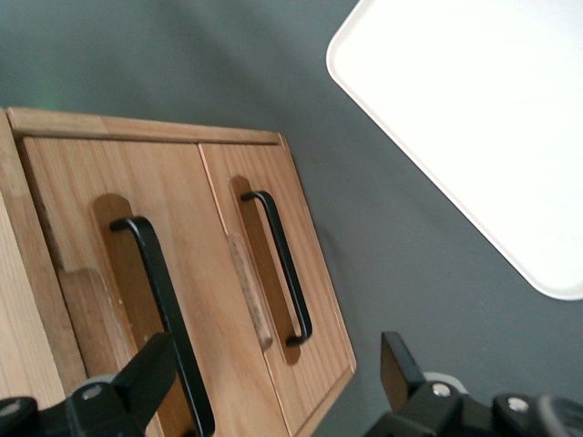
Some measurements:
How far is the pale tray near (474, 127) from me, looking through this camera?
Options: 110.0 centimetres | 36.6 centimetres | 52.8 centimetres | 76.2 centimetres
36.6 centimetres
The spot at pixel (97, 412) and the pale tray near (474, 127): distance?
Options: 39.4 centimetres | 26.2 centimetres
39.4 centimetres
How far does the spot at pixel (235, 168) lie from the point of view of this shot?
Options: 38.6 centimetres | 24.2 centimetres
38.6 centimetres
